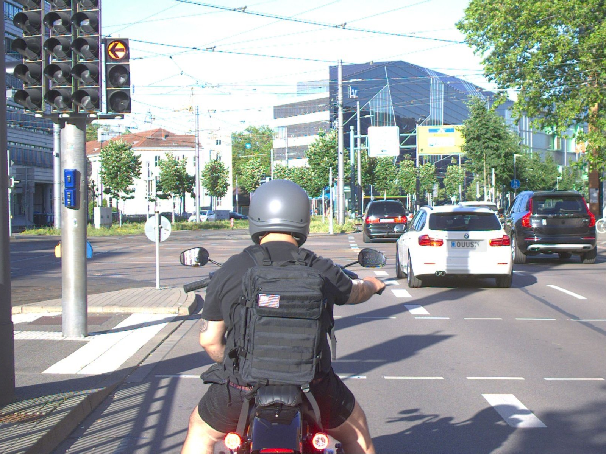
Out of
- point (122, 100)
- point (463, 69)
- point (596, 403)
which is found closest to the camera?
point (596, 403)

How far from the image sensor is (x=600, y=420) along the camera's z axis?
924 cm

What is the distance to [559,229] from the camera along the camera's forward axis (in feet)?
96.9

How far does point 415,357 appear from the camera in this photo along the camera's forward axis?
42.0 feet

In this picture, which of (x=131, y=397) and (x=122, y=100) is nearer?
(x=131, y=397)

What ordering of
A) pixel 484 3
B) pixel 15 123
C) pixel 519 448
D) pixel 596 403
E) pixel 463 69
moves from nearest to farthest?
pixel 519 448 → pixel 15 123 → pixel 596 403 → pixel 463 69 → pixel 484 3

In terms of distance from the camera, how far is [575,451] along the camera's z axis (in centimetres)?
819

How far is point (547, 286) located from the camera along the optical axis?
2345cm

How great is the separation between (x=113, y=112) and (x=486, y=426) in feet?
21.0

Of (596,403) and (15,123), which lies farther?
(596,403)

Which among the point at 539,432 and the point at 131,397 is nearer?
the point at 539,432

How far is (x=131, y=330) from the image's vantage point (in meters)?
15.2

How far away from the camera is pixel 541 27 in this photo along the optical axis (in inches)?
2522

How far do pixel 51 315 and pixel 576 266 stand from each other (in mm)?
15803

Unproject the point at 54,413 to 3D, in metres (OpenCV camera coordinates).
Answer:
(-1.64, 1.23, 8.59)

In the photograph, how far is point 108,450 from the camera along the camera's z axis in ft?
26.3

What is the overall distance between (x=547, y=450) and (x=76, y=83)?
7461 millimetres

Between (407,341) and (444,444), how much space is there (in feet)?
19.9

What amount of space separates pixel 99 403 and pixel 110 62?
17.8 ft

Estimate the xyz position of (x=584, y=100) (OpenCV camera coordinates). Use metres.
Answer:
(14.04, -6.26, 64.60)

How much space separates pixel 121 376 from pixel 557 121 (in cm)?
5949

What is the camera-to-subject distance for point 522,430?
8.84m

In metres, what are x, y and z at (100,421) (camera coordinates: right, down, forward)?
(-1.41, 1.34, 9.04)
